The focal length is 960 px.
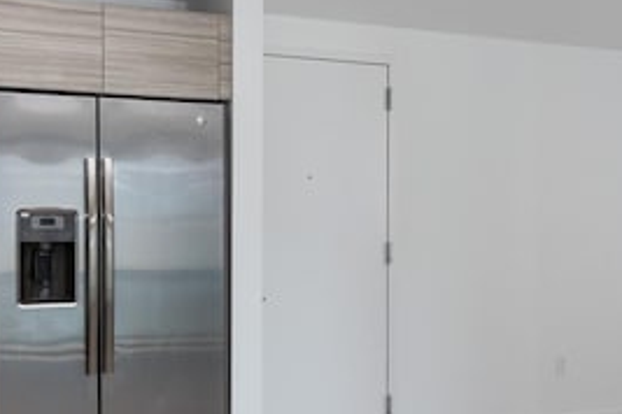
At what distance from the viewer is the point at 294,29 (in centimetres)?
514

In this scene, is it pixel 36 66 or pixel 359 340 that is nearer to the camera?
pixel 36 66

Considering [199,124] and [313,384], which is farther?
[313,384]

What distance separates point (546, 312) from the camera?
229 inches

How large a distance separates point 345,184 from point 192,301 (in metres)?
1.48

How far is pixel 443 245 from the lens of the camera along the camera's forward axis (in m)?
5.51

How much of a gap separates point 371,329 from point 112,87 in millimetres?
2092

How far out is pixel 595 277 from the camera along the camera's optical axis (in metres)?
5.99

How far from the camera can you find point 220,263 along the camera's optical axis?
13.5ft

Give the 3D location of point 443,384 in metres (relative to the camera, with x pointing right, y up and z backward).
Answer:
(0.77, -1.03, -5.46)

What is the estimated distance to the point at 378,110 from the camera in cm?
533

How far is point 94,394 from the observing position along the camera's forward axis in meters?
3.88

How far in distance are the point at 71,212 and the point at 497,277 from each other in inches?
109

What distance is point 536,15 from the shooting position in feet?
16.4

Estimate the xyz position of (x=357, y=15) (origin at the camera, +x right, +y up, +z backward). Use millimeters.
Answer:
(249, 1004, -5057)

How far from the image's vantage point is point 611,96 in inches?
239

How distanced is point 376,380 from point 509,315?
38.5 inches

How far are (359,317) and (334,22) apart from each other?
1.62 metres

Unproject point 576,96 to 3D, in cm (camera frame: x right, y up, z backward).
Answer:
(166, 69, -595)

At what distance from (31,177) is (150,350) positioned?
842 mm

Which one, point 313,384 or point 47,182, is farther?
point 313,384
